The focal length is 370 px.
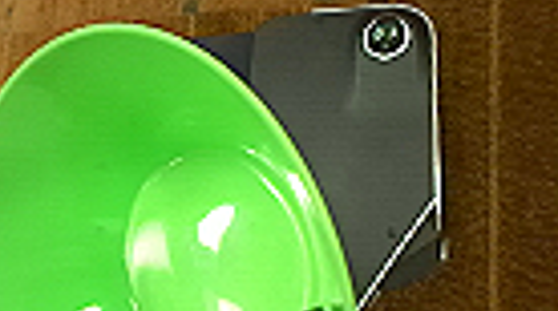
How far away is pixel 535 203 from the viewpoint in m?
0.60

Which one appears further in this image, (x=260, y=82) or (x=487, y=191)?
(x=487, y=191)

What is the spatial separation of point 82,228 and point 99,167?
0.03 metres

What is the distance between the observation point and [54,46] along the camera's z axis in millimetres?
155

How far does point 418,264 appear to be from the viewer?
413mm

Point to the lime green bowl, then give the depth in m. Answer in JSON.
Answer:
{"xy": [139, 208], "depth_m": 0.187}

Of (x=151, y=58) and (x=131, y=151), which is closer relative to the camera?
(x=151, y=58)

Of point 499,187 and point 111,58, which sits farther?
point 499,187

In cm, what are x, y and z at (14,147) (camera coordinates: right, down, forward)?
(-12.5, -0.4, 17.1)

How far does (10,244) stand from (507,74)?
729 millimetres

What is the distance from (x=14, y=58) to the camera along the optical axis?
1017 millimetres

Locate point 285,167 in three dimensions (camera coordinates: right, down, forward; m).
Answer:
(0.002, 0.005, 0.146)

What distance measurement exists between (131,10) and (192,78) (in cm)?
90.1

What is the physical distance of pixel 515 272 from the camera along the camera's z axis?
598 millimetres

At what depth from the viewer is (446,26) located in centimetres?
68.4

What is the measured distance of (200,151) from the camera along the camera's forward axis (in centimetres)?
17.7

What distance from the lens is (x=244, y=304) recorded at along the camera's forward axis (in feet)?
0.53

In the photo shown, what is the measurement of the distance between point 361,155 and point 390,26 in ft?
0.53
